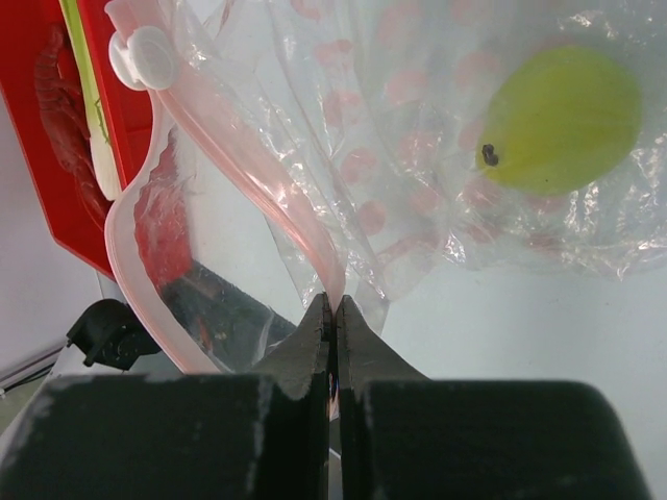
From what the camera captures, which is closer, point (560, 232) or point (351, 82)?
point (560, 232)

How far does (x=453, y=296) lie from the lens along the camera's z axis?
34.7 cm

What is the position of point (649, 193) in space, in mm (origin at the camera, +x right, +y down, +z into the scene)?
(186, -30, 242)

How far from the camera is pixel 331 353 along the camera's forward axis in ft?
0.33

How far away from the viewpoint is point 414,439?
32mm

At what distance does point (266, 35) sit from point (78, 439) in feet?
1.22

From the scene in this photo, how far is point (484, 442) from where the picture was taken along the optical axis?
0.103 feet

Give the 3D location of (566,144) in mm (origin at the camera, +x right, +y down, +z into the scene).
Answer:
(142, -62, 253)

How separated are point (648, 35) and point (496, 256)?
0.16 m

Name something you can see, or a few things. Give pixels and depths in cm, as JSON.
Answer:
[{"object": "yellow-green pear", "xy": [563, 120], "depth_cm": 25.0}]

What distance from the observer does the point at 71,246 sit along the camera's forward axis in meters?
0.65

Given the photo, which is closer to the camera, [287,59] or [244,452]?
[244,452]

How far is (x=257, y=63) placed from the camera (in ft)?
1.18

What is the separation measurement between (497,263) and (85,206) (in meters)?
0.64

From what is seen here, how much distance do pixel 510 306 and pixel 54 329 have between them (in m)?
0.83

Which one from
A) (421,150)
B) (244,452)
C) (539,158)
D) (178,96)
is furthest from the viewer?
(421,150)

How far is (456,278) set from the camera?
339 mm

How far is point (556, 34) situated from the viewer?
241mm
